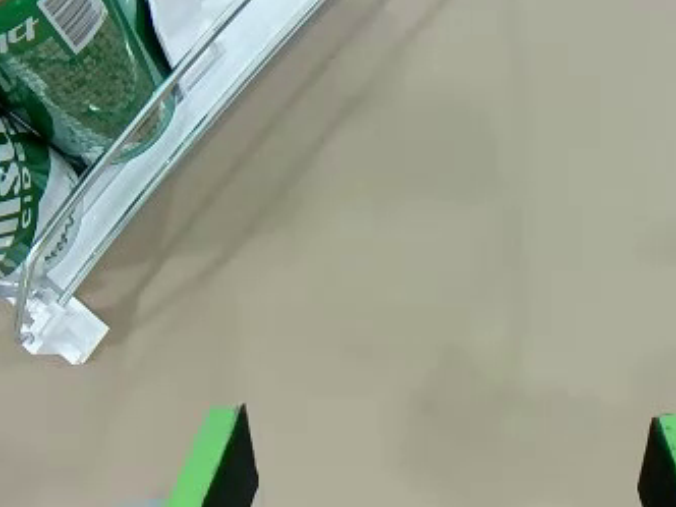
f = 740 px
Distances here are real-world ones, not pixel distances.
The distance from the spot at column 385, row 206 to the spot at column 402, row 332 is 2 in.
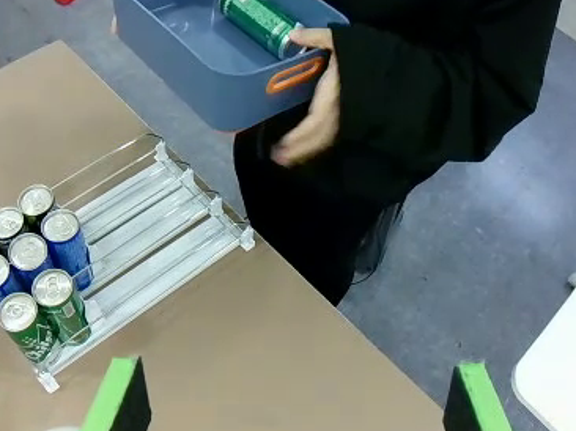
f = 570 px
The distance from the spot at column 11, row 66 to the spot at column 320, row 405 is 35 in.
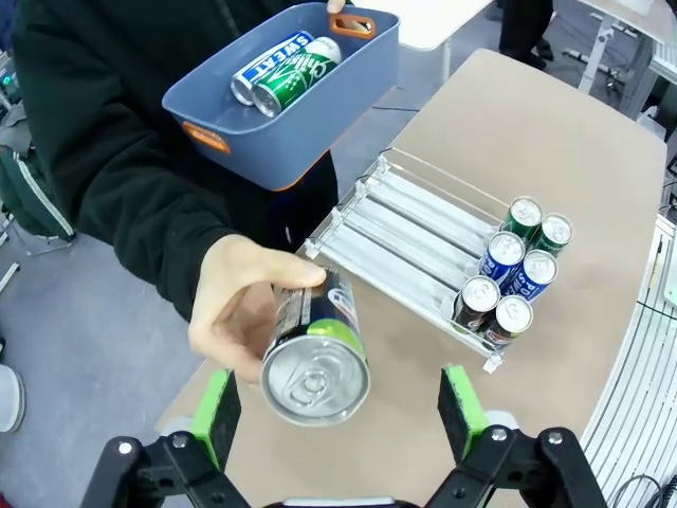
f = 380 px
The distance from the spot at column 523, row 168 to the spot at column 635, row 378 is 20 in.
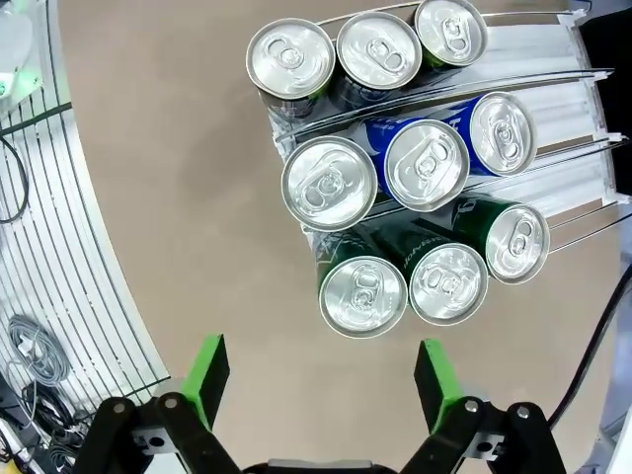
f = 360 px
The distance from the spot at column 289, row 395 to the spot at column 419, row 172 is 12 in.
